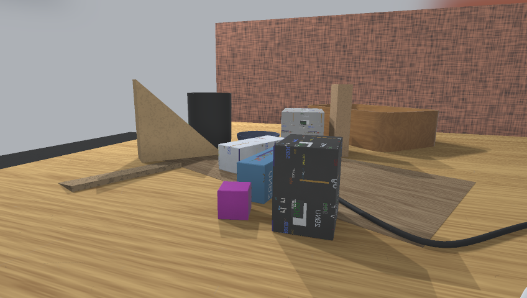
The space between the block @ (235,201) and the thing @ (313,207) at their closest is 1.1 inches.
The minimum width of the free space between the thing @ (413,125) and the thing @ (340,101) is 1.7 inches.
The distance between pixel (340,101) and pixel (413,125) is 7.4 inches.
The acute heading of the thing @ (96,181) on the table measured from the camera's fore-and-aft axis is 40 deg.
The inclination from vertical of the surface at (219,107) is 0 deg.
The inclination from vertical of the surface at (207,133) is 1 deg.
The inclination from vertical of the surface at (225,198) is 0 deg.
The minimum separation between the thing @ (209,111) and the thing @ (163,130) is 0.5 inches.
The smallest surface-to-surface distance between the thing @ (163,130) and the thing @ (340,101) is 7.7 inches.
